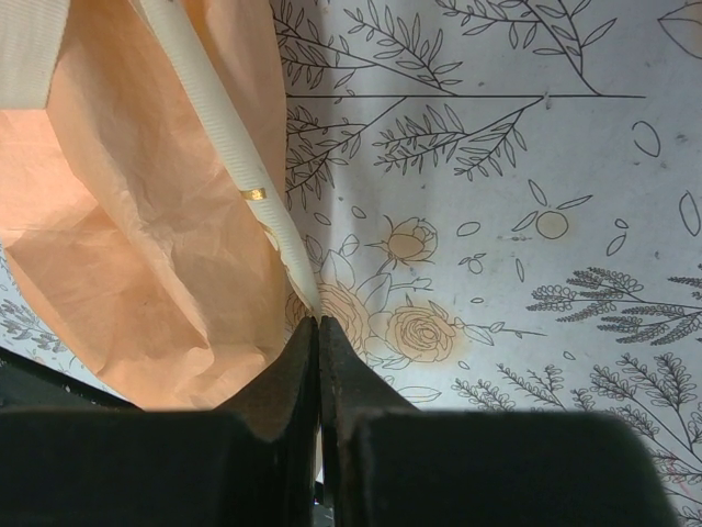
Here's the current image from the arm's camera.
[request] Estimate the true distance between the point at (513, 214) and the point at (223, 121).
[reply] Best guess: 9.4 cm.
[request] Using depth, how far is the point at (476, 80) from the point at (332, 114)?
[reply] 4.8 cm or so.
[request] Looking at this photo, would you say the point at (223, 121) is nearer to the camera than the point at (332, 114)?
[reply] yes
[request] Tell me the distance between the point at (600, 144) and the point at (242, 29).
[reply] About 10.2 cm, straight-line.
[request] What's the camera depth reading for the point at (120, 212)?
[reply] Maybe 12.0 cm.
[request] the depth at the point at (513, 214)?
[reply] I'd estimate 15.4 cm.
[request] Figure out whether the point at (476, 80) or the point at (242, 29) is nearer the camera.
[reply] The point at (242, 29) is in front.
